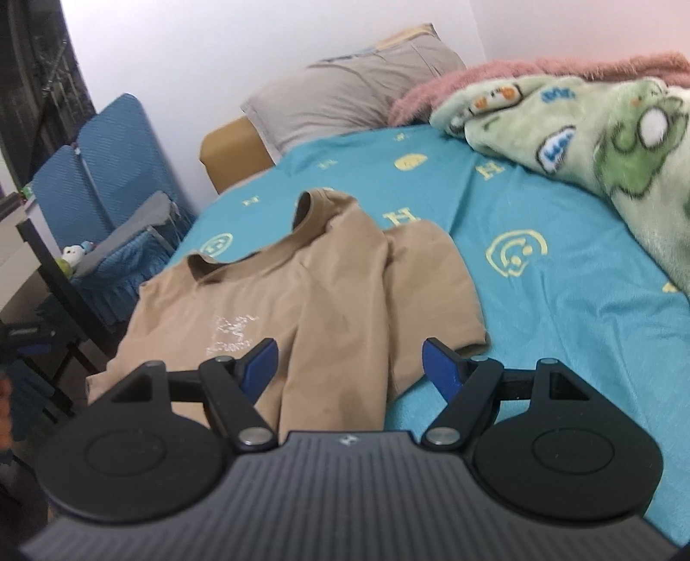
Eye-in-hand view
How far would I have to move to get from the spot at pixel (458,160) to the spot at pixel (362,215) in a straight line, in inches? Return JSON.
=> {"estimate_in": 10.9}
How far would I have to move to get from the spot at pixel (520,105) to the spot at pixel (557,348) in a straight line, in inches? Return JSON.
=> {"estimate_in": 17.1}
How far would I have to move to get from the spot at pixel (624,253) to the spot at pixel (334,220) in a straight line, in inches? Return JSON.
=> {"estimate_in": 13.0}
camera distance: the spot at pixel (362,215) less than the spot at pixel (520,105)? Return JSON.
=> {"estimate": true}
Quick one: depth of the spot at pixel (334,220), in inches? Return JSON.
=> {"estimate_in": 15.0}
